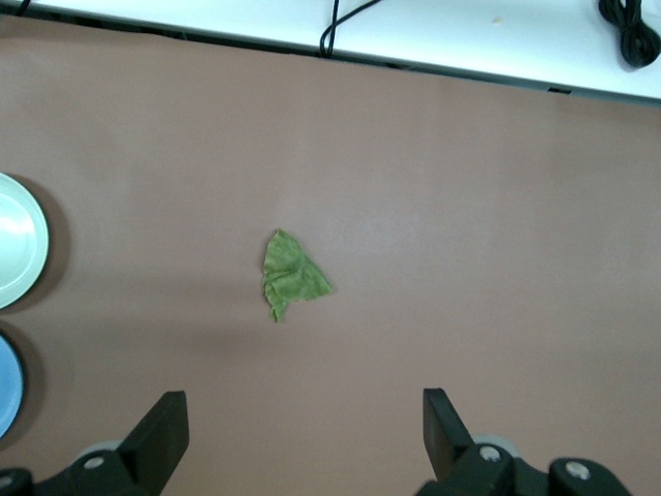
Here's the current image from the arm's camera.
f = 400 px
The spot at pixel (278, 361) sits 58.5 centimetres from the camera.
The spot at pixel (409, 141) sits 60.8 centimetres from the camera.
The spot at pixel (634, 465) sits 63.2 centimetres from the camera.
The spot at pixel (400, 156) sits 60.6 centimetres from the camera.
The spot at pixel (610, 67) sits 63.9 centimetres from the camera.
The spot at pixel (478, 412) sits 61.0 centimetres from the camera.
